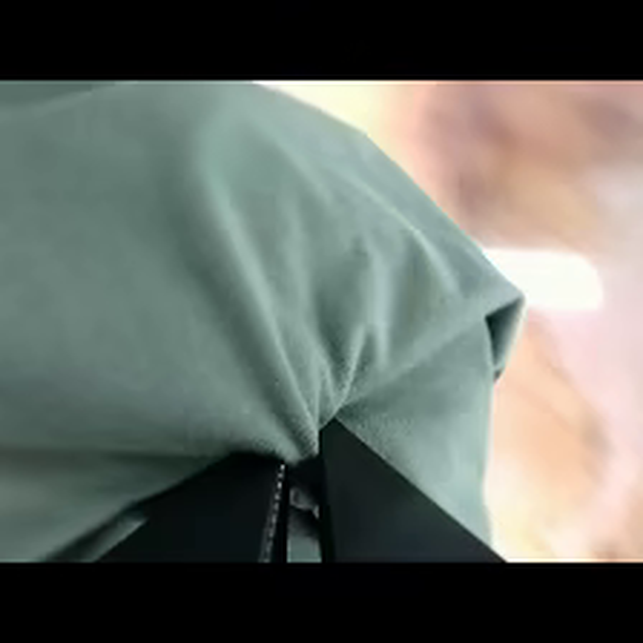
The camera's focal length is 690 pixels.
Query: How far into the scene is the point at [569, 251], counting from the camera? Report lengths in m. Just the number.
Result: 0.666
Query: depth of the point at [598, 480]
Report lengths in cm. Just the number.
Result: 70.0
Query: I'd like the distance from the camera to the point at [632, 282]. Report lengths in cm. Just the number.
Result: 72.5
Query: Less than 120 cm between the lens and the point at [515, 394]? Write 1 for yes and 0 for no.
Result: 1
